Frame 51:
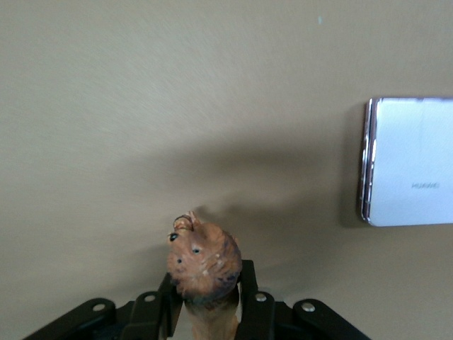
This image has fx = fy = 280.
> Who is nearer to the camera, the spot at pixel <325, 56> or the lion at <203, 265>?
The lion at <203, 265>
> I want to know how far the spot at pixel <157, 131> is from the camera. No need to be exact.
18 centimeters
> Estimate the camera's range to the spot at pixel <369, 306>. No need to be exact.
21 centimeters
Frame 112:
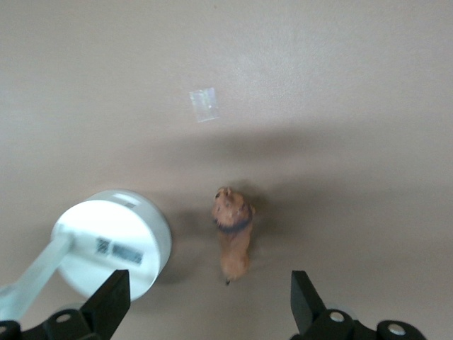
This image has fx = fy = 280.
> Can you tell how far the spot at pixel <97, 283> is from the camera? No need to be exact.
29 centimeters
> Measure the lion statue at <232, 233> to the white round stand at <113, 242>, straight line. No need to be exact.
14 centimeters
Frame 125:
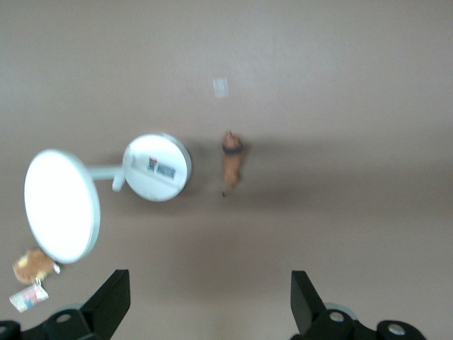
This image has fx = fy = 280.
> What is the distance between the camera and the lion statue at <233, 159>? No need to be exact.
44 centimeters
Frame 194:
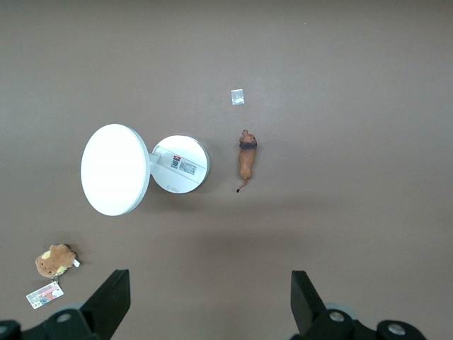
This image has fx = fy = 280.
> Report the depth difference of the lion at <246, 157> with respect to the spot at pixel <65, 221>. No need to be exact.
-10 centimeters
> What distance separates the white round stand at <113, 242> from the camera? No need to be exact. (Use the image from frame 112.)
28 centimeters
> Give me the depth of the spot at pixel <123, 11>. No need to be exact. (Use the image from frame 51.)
16 centimeters
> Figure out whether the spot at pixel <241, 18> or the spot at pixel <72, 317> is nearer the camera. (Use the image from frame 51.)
The spot at pixel <72, 317>
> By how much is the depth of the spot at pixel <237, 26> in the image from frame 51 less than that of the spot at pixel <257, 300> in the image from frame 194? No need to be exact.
43 centimeters
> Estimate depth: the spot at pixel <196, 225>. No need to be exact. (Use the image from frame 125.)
54 centimeters
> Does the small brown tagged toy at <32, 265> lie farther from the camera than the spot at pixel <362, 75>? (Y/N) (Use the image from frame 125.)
Y
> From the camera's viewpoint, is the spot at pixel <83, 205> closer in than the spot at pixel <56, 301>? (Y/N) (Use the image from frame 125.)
Y
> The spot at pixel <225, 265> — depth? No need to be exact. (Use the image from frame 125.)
56 centimeters
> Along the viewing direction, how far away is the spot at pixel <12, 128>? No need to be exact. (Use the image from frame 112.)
29 centimeters
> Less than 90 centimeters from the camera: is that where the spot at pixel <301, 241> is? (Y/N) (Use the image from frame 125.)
Y
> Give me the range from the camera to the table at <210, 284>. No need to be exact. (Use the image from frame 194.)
61 centimeters
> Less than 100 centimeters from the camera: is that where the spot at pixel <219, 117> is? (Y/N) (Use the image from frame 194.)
Y
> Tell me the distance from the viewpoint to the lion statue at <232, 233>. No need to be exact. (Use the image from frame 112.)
22 centimeters
